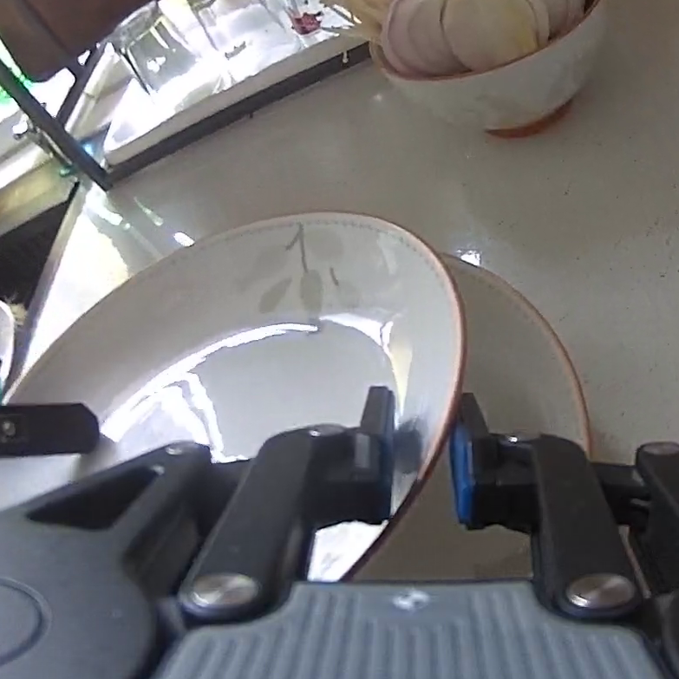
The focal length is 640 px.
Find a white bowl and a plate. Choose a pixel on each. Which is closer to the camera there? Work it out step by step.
White bowl: at (512, 101), depth ≈ 26.7 cm
Plate: at (266, 328), depth ≈ 20.4 cm
Compare the depths: 20.4 < 26.7
Answer: plate
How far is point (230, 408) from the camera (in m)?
0.191
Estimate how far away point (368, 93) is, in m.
0.397
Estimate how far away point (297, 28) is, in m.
0.445
